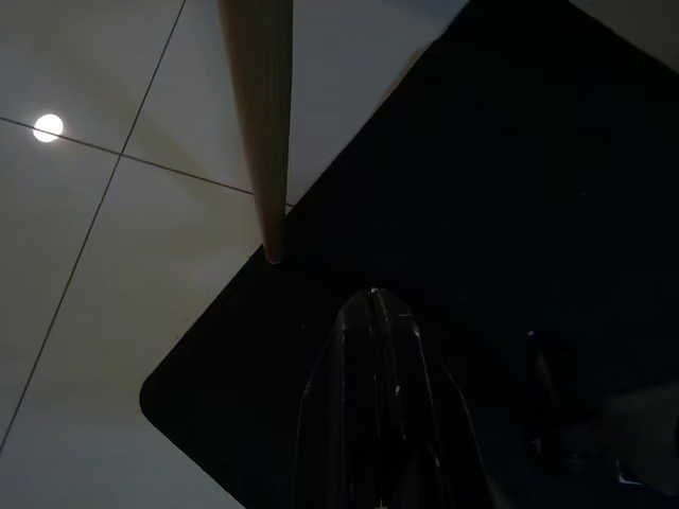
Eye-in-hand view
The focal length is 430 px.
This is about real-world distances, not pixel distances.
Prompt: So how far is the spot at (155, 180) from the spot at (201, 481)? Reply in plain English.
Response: Straight-line distance, the spot at (155, 180) to the spot at (201, 481): 49.0 cm.

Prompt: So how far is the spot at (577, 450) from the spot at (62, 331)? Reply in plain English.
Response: Straight-line distance, the spot at (577, 450) to the spot at (62, 331): 79.1 cm.

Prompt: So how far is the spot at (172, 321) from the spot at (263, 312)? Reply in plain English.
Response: Straight-line distance, the spot at (172, 321) to the spot at (263, 312): 14.9 cm.

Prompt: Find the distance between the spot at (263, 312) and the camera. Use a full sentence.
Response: The spot at (263, 312) has a depth from the camera of 66.5 cm.

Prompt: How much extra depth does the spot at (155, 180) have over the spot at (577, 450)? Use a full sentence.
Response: Seen from the camera, the spot at (155, 180) lies further off than the spot at (577, 450) by about 16.0 cm.

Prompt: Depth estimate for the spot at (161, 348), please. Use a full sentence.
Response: From the lens, the spot at (161, 348) is about 66.3 cm away.

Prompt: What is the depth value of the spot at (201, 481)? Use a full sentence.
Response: Along the camera's viewing axis, the spot at (201, 481) is 63.0 cm out.

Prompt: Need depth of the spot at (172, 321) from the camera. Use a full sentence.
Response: The picture puts the spot at (172, 321) at a depth of 67.0 cm.

